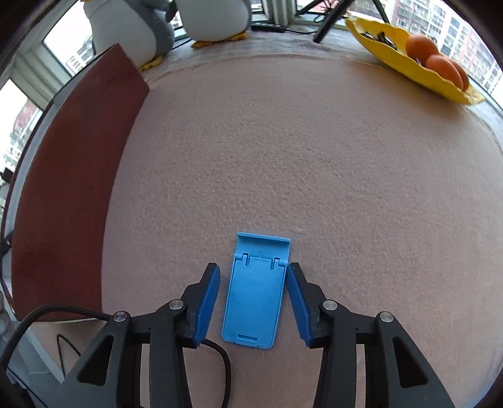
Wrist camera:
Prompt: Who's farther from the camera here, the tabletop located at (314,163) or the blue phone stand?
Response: tabletop

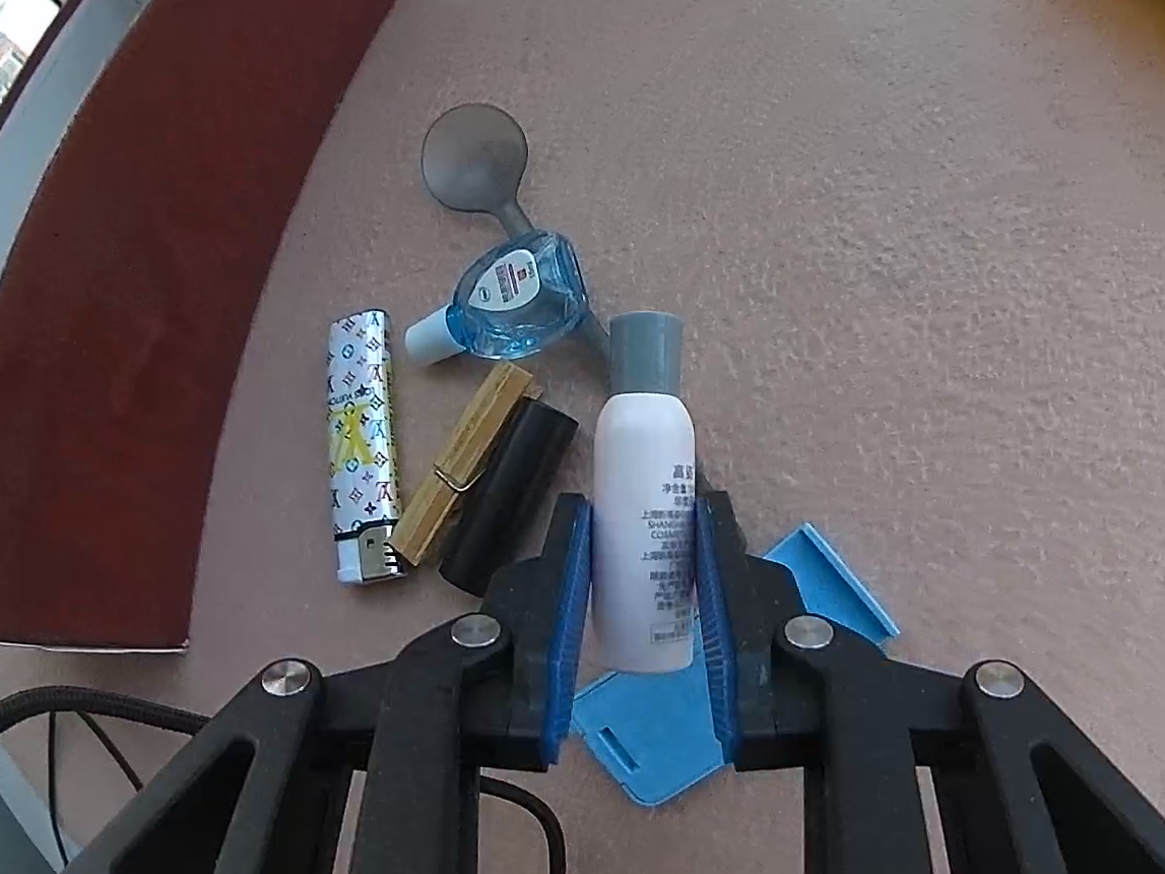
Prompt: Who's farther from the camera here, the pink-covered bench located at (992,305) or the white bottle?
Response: pink-covered bench

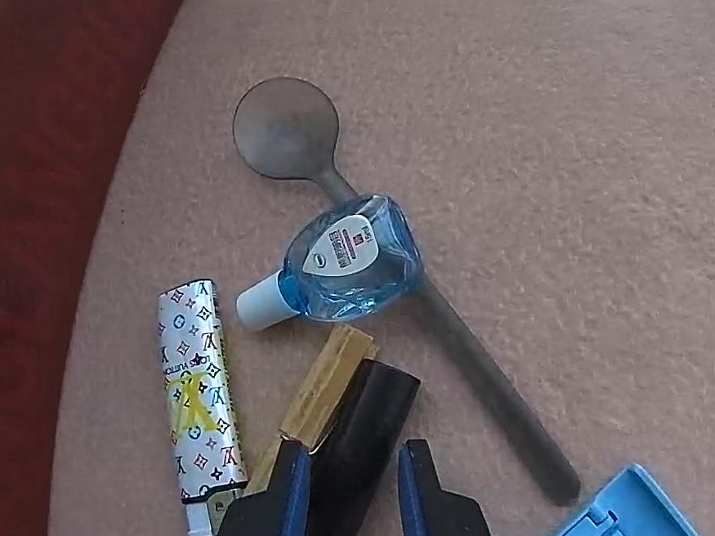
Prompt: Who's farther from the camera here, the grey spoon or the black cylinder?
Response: grey spoon

